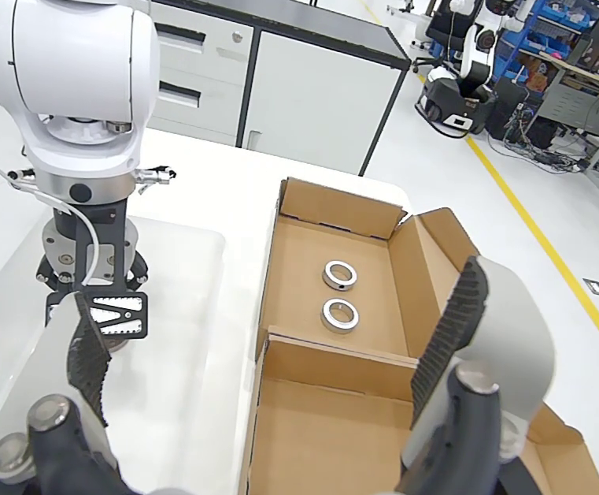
**The spot at pixel (376,357) or the spot at pixel (199,103), farther from camera?**
the spot at pixel (199,103)

**Estimate depth: the spot at pixel (168,448). [feet]**
1.1 ft

**Between the spot at pixel (529,228) and the spot at pixel (524,75), which is at greater depth?**
the spot at pixel (524,75)

**What distance is the spot at pixel (560,248) from the camera at? [feet]**
8.1 ft

**How far does the camera sit from the spot at pixel (562,106)? [feet]**
12.4 ft

